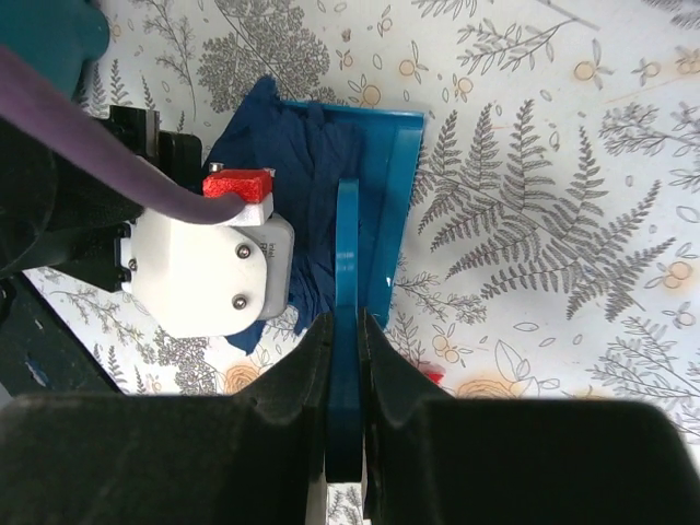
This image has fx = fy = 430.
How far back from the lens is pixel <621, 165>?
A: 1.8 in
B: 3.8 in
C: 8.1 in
C: 8.1 in
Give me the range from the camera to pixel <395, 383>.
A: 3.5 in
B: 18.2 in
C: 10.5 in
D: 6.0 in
A: 3.5 in
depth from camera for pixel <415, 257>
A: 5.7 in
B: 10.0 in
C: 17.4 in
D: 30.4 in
B: 10.0 in
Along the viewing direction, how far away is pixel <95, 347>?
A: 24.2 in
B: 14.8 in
B: 14.8 in
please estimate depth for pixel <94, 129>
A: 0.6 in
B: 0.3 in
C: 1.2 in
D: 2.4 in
D: 2.4 in
